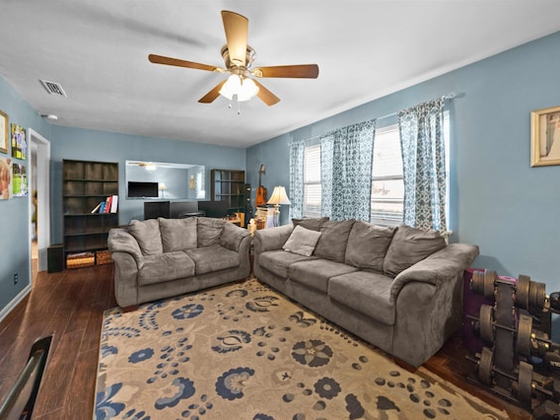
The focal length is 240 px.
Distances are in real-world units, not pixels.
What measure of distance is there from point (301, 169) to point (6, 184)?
3913 millimetres

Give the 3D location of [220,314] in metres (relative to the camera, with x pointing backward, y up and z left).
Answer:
(-2.59, -1.11, 0.65)

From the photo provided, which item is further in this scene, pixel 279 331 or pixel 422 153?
pixel 422 153

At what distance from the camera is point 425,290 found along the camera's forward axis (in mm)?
1767

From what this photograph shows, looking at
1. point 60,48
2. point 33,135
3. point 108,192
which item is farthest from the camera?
point 108,192

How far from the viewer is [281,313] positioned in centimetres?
265

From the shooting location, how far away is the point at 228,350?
2.01 meters

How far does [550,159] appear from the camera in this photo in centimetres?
208

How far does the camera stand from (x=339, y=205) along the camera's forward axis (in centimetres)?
373

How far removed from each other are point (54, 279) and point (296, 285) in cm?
371

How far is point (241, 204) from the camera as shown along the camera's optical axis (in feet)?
20.3

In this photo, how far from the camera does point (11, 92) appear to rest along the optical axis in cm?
272

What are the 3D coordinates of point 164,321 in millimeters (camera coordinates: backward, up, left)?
(-2418, -1128, 1177)

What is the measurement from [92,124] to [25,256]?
2.43 metres

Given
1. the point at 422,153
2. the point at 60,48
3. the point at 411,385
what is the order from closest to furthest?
the point at 411,385, the point at 60,48, the point at 422,153

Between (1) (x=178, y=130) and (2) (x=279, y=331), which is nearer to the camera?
(2) (x=279, y=331)

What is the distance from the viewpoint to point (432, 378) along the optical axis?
5.87ft

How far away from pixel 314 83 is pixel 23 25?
2.58m

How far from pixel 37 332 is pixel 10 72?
2661 mm

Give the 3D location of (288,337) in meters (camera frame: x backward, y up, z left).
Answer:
(-2.20, -1.15, -0.07)

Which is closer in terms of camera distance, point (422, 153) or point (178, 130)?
point (422, 153)

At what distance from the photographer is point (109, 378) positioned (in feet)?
5.49

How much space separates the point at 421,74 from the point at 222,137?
3770 millimetres
